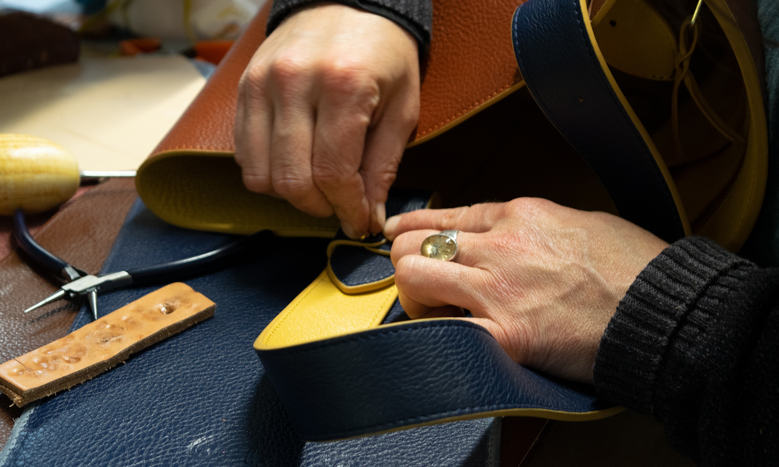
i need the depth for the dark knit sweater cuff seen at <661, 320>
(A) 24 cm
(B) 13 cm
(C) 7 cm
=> A
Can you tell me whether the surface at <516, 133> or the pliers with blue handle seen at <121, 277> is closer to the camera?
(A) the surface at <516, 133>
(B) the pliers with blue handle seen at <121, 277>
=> B
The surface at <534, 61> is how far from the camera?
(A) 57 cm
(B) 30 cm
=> B
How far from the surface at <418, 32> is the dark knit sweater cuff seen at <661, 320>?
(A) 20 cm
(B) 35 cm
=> A
